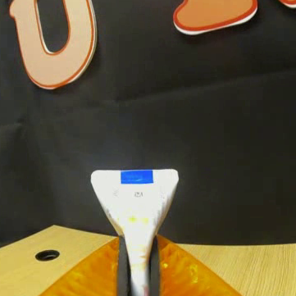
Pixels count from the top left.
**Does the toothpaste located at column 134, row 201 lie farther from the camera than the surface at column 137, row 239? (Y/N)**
Y

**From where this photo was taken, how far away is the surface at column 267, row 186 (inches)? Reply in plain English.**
Measured from the camera, the surface at column 267, row 186 is 13.5in away.

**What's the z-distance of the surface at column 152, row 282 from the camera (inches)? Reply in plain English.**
The surface at column 152, row 282 has a depth from the camera of 3.7in.

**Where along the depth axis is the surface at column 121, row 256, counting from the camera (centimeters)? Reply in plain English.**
Looking through the camera, the surface at column 121, row 256 is about 11.5cm away.

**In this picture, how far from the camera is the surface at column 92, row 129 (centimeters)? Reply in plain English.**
In this image, the depth of the surface at column 92, row 129 is roughly 47.9cm.

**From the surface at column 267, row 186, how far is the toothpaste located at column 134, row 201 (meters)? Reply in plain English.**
Taking depth into account, the surface at column 267, row 186 and the toothpaste located at column 134, row 201 are 0.267m apart.

